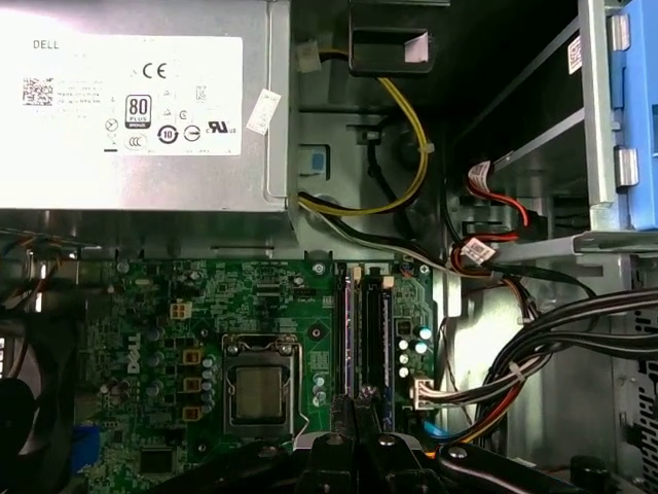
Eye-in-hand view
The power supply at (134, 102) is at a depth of 139 millimetres.
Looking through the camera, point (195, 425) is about 267 millimetres away.
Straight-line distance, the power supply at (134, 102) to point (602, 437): 364 millimetres.
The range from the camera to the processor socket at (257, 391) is 266 millimetres.
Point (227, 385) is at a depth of 266 millimetres.
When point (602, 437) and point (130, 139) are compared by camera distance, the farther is point (602, 437).
